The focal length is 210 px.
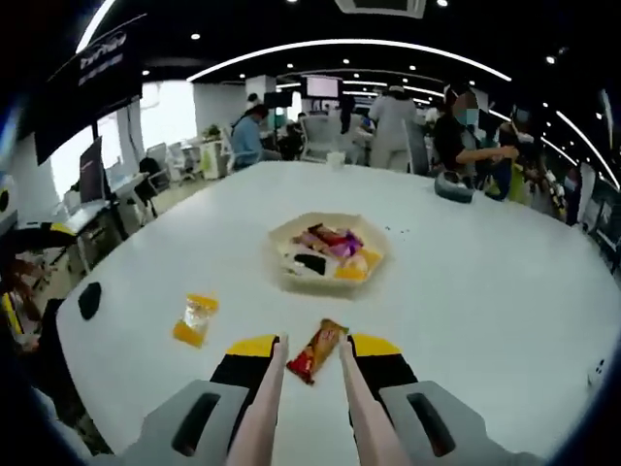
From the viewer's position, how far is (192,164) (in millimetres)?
3535

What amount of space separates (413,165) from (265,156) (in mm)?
1693

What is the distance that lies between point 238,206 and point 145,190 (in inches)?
72.44

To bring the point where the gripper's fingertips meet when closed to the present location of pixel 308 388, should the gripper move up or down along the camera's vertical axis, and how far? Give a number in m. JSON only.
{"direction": "down", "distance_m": 0.101}

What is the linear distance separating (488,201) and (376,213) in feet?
2.012

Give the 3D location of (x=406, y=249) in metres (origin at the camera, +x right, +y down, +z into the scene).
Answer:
(0.181, 0.019, 0.375)

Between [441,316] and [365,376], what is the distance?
0.242m

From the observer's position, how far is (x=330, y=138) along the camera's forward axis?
1916 mm

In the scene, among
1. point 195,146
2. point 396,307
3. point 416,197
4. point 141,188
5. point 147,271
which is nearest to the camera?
point 396,307

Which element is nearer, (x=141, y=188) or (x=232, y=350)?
(x=232, y=350)

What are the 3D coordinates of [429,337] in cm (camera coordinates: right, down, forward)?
(14.9, 12.7, 21.3)

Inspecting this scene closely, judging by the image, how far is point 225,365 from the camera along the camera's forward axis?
68mm

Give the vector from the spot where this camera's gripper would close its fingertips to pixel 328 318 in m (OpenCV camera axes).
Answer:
(0.007, 0.045, 0.119)

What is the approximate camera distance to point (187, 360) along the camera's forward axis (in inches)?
7.34

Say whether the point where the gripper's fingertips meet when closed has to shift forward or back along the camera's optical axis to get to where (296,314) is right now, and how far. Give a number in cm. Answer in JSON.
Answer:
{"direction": "forward", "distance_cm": 13.2}

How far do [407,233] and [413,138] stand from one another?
2.921 feet

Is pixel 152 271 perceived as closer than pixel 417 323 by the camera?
No

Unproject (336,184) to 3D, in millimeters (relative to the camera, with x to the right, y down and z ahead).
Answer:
(77, -189, 688)

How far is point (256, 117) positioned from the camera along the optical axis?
2.011 metres

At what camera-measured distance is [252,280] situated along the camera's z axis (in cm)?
31.4

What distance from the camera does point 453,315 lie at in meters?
0.235

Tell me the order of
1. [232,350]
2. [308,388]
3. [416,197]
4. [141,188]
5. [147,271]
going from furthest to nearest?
[141,188], [416,197], [147,271], [308,388], [232,350]

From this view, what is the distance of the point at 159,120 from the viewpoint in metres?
3.124

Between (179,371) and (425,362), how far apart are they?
29.7 cm

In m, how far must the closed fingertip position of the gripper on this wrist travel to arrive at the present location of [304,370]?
0.101

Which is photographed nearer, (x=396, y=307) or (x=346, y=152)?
(x=396, y=307)

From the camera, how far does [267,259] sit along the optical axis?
35.7 centimetres
